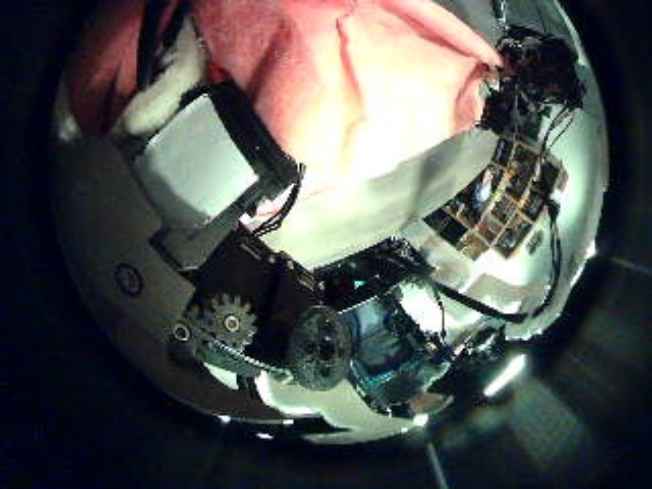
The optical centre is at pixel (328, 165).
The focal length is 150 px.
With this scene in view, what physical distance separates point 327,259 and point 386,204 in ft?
0.57

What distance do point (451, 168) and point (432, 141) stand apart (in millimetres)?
178

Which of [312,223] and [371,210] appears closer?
[312,223]

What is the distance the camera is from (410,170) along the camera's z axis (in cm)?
27.3

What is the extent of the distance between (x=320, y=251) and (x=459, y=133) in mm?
419

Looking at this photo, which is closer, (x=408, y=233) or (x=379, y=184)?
(x=379, y=184)

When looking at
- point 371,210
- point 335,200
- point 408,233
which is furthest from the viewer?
point 408,233

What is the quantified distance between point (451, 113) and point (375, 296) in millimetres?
556

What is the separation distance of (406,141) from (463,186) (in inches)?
18.98

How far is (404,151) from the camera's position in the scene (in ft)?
0.73

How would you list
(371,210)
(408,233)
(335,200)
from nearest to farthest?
(335,200)
(371,210)
(408,233)

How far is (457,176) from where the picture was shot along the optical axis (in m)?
0.39

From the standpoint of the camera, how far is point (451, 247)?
0.38m

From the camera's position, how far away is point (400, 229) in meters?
0.37

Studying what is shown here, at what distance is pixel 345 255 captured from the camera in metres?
0.32

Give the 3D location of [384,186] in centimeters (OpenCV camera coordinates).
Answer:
(9.8, 3.8, 26.2)

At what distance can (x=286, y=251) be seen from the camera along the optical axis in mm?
246

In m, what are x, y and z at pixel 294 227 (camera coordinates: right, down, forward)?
(-0.053, 0.097, 0.227)

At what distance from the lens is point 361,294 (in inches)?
16.79

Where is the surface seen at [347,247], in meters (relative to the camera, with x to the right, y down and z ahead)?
(0.041, 0.180, 0.309)

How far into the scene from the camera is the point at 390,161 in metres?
0.22

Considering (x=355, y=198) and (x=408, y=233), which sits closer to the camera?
(x=355, y=198)

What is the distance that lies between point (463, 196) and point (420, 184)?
166.2 cm
